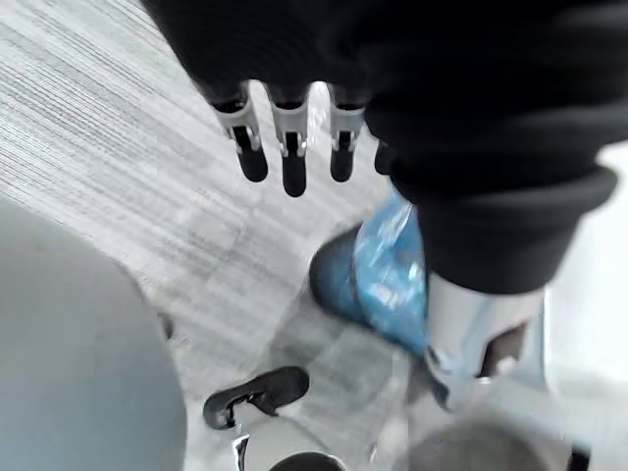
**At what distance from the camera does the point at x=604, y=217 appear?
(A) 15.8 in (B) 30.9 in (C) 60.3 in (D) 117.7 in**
A

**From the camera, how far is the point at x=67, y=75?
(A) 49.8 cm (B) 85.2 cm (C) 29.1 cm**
A

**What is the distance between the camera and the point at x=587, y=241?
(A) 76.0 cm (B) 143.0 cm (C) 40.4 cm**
C

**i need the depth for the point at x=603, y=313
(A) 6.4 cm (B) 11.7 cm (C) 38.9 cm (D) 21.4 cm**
C

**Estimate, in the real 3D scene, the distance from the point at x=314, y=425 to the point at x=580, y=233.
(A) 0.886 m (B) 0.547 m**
B

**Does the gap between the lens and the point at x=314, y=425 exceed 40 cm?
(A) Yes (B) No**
A

